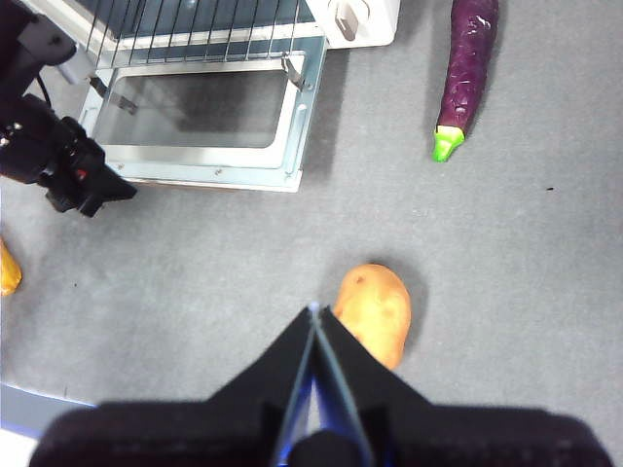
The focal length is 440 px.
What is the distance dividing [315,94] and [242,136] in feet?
0.362

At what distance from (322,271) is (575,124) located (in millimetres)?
260

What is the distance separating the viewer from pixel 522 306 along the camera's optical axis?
36.4cm

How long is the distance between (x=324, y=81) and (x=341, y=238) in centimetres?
17.8

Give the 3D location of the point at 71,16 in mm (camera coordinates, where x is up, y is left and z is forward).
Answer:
(232, 266, 471)

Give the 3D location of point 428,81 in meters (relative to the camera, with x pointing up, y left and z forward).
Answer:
(0.150, -0.108, 0.437)

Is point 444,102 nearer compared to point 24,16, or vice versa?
point 24,16

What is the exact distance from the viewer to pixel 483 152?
0.404m

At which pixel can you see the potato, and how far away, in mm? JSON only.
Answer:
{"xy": [375, 311], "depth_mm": 345}

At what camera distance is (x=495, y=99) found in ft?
1.349

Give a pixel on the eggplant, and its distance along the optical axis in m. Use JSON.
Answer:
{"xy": [465, 73], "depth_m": 0.389}

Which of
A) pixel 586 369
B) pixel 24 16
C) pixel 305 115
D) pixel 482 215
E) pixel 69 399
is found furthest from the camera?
pixel 69 399

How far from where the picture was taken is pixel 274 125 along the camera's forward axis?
0.484 metres

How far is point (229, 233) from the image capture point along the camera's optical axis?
0.468 metres

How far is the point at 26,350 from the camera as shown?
514mm

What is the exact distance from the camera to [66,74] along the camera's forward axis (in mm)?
340

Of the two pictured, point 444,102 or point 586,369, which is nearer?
point 586,369

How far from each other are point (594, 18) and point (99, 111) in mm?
517

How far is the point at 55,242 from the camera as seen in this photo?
53.9 cm
